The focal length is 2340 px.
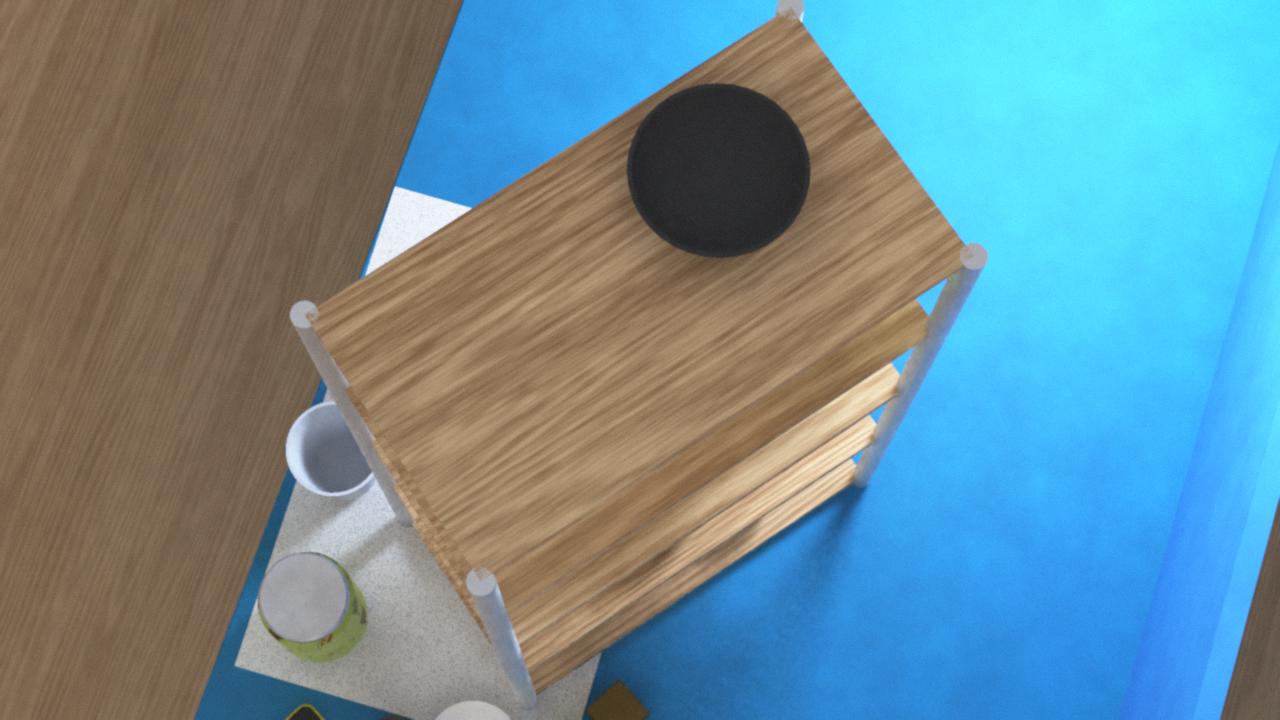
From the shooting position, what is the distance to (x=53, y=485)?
2911 mm

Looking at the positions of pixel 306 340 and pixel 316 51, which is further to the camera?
pixel 316 51

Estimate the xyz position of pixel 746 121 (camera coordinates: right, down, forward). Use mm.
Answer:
(69, -153, 1507)

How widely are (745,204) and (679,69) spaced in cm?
83.0

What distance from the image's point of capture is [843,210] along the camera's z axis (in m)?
1.506

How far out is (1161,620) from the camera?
2102mm

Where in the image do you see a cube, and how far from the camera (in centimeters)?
(617, 705), 211.8 centimeters

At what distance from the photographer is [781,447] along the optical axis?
183.6 centimetres

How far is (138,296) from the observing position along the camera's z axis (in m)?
2.971

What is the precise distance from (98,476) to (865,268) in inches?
64.93

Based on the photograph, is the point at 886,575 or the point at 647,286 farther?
the point at 886,575

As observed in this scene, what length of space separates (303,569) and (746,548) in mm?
414

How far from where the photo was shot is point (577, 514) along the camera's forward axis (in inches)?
57.35

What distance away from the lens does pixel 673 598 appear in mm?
2168

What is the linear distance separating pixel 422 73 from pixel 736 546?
108.9cm

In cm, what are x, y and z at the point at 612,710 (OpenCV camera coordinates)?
(-2.5, 31.7, 211.7)

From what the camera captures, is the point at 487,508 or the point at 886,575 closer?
the point at 487,508

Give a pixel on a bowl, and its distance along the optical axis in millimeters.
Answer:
(718, 170), 1507 millimeters

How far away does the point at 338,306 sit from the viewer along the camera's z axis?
4.882 ft
